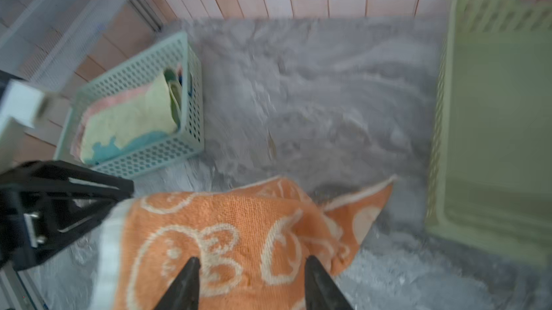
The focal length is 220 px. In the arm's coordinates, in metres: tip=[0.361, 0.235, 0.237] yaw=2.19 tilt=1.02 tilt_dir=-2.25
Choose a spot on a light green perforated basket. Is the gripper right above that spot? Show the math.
Light green perforated basket: at (498, 120)
Spot straight below the gripper: (320, 268)
Gap right in the image ~ 0.230 m
Gap up in the image ~ 0.145 m
Image right, in the arm's axes = (cos(yaw), sin(yaw)) = (cos(2.19), sin(2.19)) = (-0.580, 0.814)
Image up, in the arm's axes = (-sin(yaw), cos(yaw)) = (-0.814, -0.580)
Move = gap right * image right + gap up * image up = 0.230 * (-0.580, 0.814) + 0.145 * (-0.814, -0.580) = (-0.251, 0.103) m
New position = tip + move = (0.361, 0.235) + (-0.251, 0.103) = (0.110, 0.338) m
Length of the move = sqrt((-0.251)**2 + 0.103**2) = 0.271 m
Lined up (within 0.02 m)? 0.271 >= 0.02, so no
